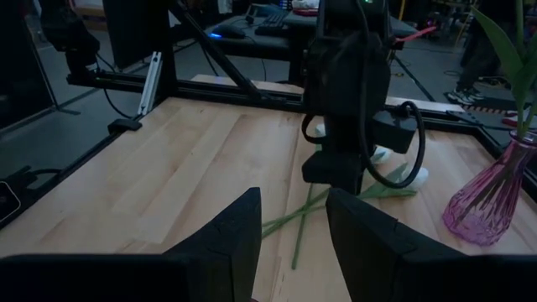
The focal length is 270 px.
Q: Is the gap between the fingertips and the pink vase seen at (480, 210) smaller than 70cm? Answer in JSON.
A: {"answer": true}
